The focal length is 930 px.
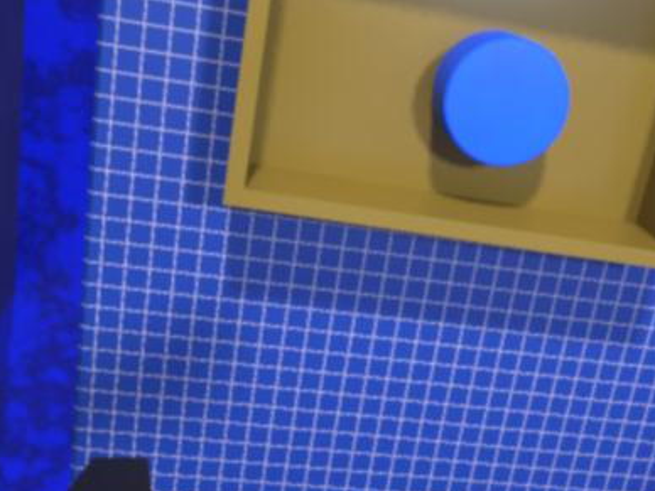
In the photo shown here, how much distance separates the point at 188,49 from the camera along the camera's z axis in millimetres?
370

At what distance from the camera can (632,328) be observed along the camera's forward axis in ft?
1.372

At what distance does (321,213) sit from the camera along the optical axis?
0.345 meters

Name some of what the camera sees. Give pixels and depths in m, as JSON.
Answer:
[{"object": "cylinder", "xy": [500, 97], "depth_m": 0.350}]

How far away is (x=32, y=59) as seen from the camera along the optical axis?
44.66 inches

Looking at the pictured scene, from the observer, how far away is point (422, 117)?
38.0 centimetres

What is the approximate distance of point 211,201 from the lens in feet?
1.276

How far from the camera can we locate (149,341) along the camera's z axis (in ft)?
1.334
